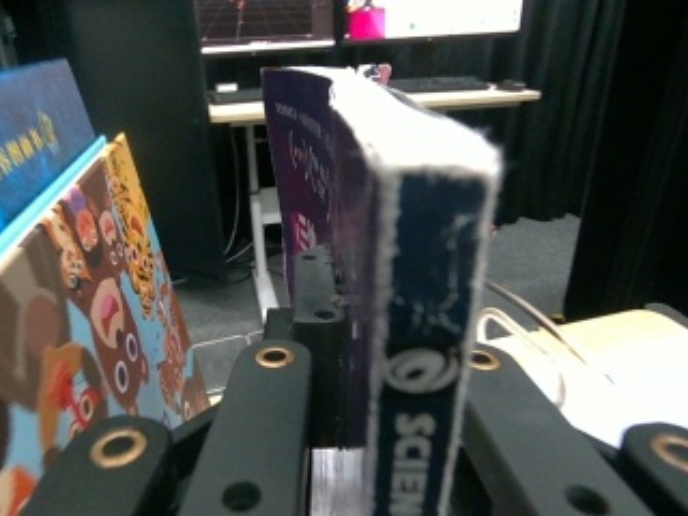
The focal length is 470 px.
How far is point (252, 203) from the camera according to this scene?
67.78 inches

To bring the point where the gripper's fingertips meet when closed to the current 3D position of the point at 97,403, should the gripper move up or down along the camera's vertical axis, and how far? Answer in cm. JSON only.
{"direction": "down", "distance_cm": 3.8}

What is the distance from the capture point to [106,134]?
1586mm

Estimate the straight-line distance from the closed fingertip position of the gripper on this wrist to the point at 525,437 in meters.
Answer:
0.060

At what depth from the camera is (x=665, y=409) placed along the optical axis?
41.9 centimetres

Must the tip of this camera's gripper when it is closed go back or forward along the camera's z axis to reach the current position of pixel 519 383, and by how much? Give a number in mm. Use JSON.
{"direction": "back", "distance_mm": 43}

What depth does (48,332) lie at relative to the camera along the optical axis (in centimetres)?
11.7

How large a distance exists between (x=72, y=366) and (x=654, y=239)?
5.186ft

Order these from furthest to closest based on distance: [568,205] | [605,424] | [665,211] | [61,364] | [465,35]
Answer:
1. [568,205]
2. [465,35]
3. [665,211]
4. [605,424]
5. [61,364]

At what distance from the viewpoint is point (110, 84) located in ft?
4.849

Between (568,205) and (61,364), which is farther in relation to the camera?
(568,205)

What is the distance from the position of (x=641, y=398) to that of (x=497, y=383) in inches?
17.41

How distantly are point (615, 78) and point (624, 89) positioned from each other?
3.7 centimetres

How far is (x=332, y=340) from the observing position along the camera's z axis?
8.1 cm

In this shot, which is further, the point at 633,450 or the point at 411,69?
the point at 411,69

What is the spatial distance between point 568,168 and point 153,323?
2556 millimetres

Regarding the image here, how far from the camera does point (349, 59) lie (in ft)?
5.718

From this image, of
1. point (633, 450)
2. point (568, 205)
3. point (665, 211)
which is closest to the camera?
point (633, 450)

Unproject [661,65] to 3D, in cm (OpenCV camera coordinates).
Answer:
(80.2, -49.0, 125.3)

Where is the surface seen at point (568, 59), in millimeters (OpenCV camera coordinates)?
(998, -890, 2167)

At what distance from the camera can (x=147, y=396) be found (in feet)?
0.611

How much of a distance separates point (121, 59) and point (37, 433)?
1.607 meters

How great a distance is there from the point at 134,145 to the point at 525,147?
68.39 inches

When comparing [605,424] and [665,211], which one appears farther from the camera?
[665,211]

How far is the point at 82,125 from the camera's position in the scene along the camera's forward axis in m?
0.205

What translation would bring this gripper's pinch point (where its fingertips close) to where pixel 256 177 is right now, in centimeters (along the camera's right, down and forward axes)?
(-32.6, -30.8, 160.7)

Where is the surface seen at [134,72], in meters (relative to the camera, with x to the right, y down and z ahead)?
(-0.662, -0.588, 1.418)
